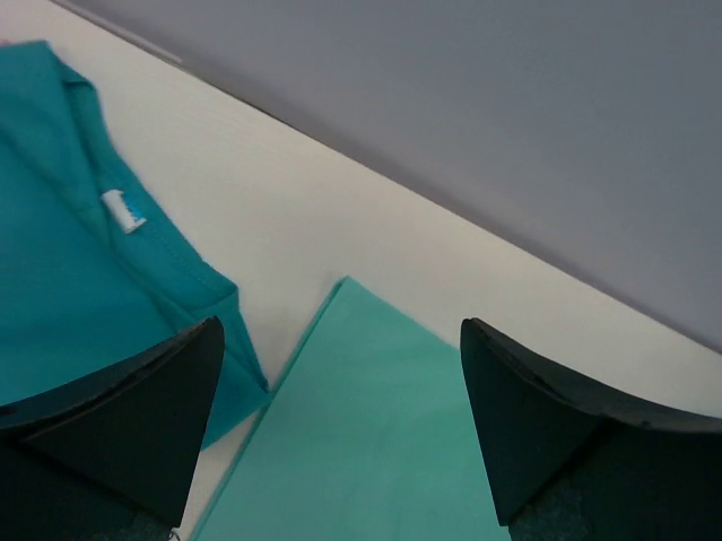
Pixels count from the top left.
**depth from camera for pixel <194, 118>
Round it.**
~30 cm

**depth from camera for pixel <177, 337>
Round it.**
~12 cm

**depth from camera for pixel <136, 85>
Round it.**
~29 cm

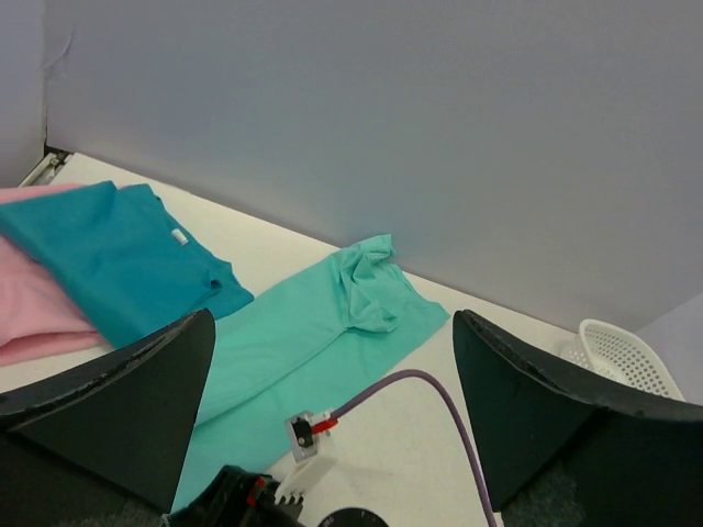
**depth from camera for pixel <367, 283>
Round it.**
~76 cm

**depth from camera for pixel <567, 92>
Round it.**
~57 cm

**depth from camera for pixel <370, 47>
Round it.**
~54 cm

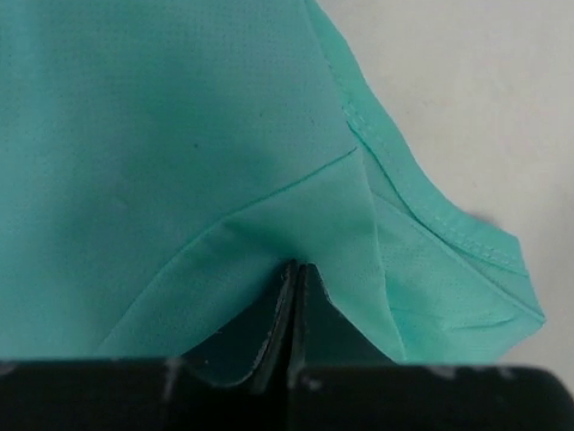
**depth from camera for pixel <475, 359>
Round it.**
~19 cm

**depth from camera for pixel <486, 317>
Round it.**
~18 cm

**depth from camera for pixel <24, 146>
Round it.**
~12 cm

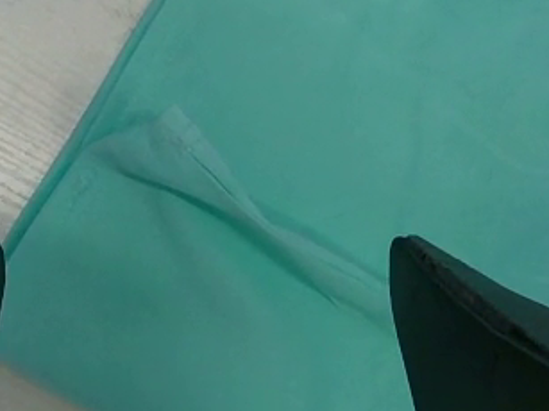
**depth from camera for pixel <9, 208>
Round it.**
~25 cm

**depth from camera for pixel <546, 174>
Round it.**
~37 cm

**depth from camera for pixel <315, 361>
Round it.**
~31 cm

